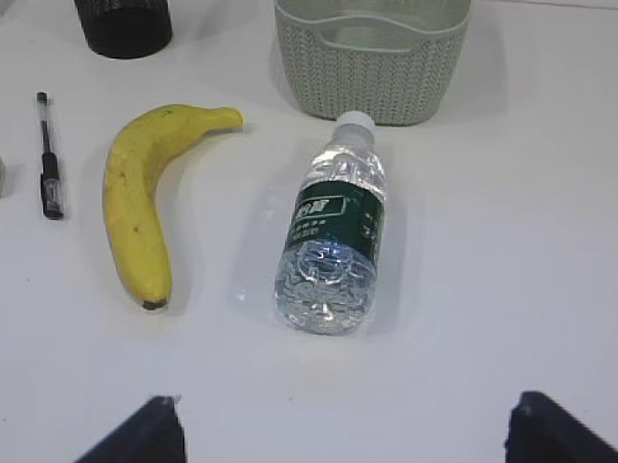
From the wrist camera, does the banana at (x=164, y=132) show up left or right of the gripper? left
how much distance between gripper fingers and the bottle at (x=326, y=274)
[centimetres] 23.5
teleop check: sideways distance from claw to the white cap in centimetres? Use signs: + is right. 1.5
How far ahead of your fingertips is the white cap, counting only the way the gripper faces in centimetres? 37.0
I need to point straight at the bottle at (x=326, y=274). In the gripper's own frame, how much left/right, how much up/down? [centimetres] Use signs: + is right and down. -0.6, 7.0
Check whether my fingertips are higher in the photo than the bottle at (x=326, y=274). no
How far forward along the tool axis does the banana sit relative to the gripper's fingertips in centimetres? 37.0
